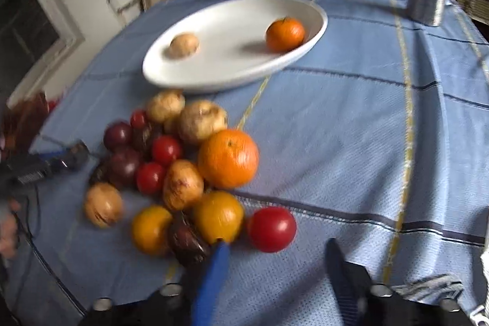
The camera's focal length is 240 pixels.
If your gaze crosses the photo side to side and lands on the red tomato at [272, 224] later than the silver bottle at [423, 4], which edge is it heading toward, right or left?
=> left
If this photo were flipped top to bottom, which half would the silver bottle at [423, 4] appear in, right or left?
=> right
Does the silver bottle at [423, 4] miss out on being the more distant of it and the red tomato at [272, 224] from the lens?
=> no
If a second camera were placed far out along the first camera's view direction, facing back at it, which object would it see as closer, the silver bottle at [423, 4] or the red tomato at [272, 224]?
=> the silver bottle
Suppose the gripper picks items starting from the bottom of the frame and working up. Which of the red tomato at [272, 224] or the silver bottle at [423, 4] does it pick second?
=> the silver bottle
